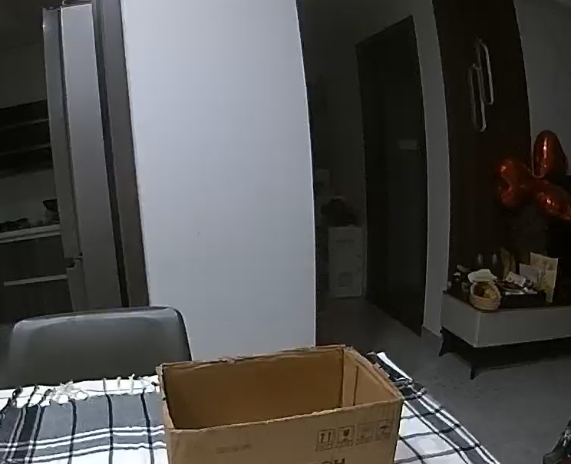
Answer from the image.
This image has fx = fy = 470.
Let me know whether the point at (447, 350) is farther from the camera than 400 centimetres. Write 1 for yes and 0 for no. Answer: 0
Please verify whether the lens is less than 200 centimetres from the point at (156, 37). Write 1 for yes and 0 for no. Answer: 1
Which one is closer to the lens, the point at (513, 328) or the point at (312, 8), in this image? Answer: the point at (513, 328)
Camera distance of the point at (8, 72)? No need to be exact. Spell it out. Answer: three hundred twelve centimetres
Estimate the true distance between the point at (476, 195) and the point at (474, 31). No need to be exact. Spell it out. Answer: one hundred two centimetres
